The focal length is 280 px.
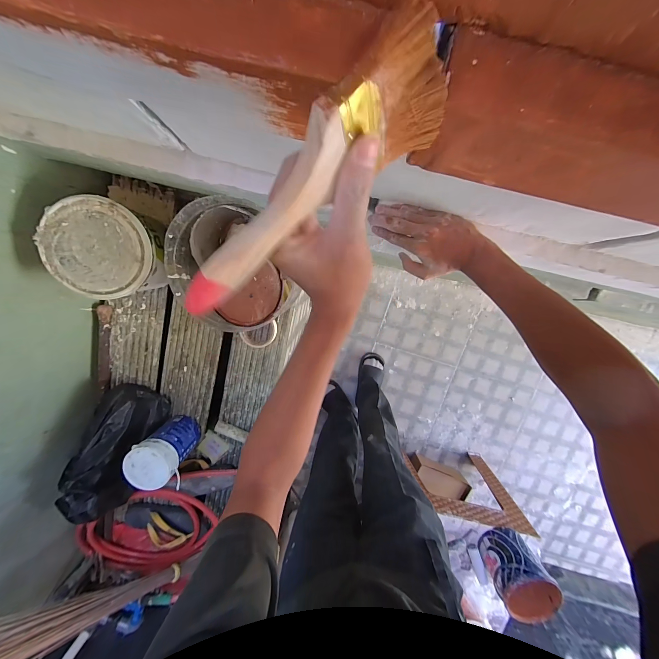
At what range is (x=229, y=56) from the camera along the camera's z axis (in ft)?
0.518

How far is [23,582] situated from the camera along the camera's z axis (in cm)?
62.4

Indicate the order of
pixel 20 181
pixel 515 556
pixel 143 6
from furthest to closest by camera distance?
pixel 515 556 > pixel 20 181 > pixel 143 6

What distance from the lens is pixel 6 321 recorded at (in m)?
0.497

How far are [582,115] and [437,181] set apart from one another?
0.210 m

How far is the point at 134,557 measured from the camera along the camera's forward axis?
797mm

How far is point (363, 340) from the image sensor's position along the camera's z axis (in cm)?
124.6

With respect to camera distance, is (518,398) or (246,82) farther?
(518,398)

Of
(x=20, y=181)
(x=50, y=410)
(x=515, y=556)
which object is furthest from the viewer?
(x=515, y=556)

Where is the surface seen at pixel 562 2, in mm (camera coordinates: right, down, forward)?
(109, -152, 131)

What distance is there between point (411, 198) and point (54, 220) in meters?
0.583

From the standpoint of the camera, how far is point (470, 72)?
6.15 inches

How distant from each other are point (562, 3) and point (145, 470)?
0.839 meters

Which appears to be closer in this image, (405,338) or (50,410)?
(50,410)

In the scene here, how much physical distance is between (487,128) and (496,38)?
4.2 cm

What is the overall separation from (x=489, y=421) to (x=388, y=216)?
4.117ft

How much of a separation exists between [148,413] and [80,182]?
20.53 inches

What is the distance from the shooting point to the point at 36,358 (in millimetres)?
557

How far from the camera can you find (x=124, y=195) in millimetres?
633

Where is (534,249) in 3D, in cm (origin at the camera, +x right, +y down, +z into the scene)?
(31.8, -12.4, 43.5)

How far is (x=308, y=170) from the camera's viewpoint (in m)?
0.148

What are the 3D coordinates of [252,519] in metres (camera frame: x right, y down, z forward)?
(-0.075, 0.184, 0.271)

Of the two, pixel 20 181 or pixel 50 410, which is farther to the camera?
pixel 50 410
